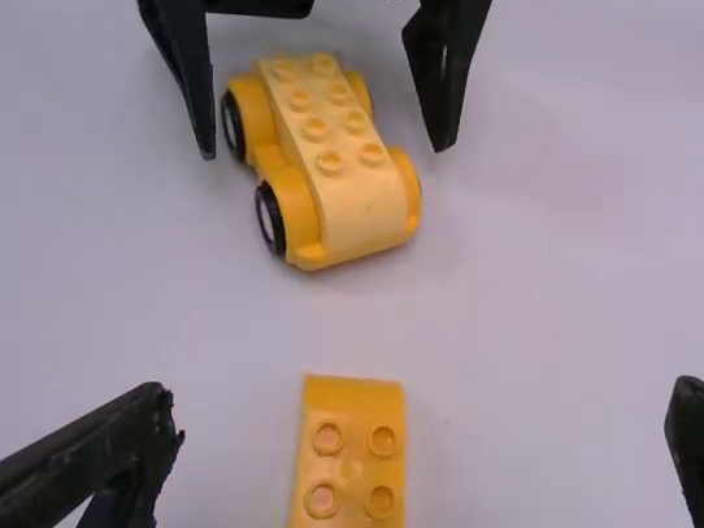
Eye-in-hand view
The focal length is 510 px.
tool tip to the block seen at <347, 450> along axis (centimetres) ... 3.3
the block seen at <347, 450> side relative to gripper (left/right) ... left
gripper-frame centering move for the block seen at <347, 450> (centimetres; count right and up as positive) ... -2.1, -5.1
